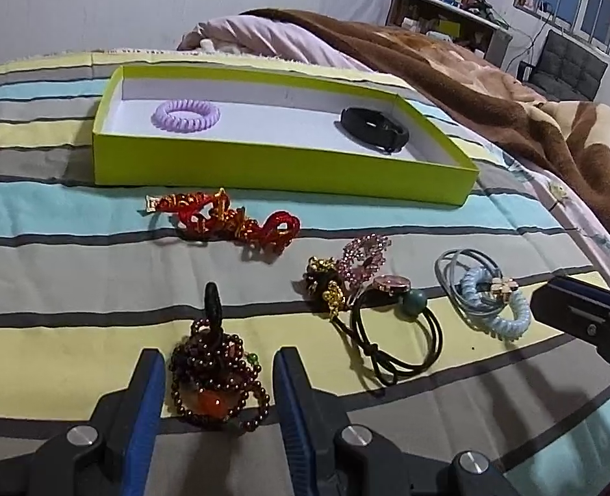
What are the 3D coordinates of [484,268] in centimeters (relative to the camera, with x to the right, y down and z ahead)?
(12.0, 1.3, 24.5)

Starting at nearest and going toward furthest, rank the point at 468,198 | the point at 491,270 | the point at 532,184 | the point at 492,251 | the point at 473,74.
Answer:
the point at 491,270, the point at 492,251, the point at 468,198, the point at 532,184, the point at 473,74

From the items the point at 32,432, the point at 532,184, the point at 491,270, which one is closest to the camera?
the point at 32,432

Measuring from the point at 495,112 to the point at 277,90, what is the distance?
0.590 metres

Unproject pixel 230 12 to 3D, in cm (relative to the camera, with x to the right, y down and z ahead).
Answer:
(-25.9, -97.9, 143.7)

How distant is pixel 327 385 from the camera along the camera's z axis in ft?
0.521

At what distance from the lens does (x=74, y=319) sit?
146 millimetres

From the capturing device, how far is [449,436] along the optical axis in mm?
153

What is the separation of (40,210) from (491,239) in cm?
30.9

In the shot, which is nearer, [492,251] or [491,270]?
[491,270]

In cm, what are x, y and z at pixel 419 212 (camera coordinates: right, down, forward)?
(8.5, -2.6, 28.5)

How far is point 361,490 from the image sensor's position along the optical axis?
6.5 cm

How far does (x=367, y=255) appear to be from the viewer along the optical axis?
223 millimetres

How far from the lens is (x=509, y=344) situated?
20.7cm

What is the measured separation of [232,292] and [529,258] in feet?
0.785

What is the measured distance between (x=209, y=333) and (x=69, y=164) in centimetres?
16.6

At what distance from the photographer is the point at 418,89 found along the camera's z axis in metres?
0.733

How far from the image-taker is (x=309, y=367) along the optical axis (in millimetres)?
164

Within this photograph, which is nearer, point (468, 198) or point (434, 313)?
point (434, 313)

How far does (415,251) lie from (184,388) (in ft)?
0.547

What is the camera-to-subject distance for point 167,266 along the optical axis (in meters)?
0.183

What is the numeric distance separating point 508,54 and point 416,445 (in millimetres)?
2759

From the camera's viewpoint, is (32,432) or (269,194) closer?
(32,432)
